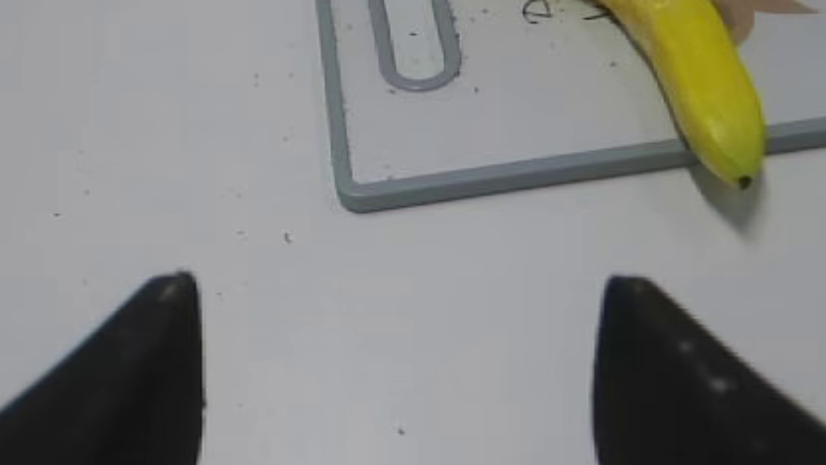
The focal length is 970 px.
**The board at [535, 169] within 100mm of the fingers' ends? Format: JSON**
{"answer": false}

